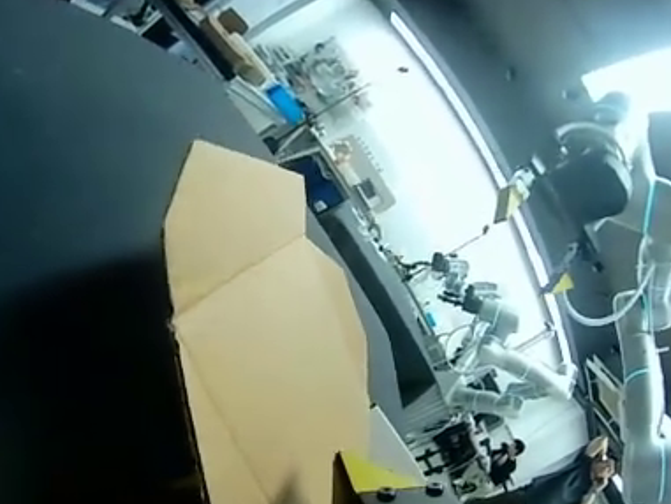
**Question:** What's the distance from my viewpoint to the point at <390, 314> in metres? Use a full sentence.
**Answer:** The point at <390, 314> appears at a camera distance of 1.26m.

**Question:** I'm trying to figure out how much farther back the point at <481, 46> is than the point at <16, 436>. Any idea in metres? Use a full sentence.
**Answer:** Compared with the point at <16, 436>, the point at <481, 46> is farther from the lens by 3.78m.

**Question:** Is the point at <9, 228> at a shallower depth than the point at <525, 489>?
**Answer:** yes

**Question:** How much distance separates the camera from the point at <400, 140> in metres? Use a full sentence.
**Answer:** The camera sees the point at <400, 140> at a depth of 4.62m.

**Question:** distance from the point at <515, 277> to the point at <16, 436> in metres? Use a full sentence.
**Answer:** The direct distance between the point at <515, 277> and the point at <16, 436> works out to 5.33m.

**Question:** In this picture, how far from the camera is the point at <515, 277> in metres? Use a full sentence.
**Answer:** The point at <515, 277> has a depth from the camera of 4.72m.

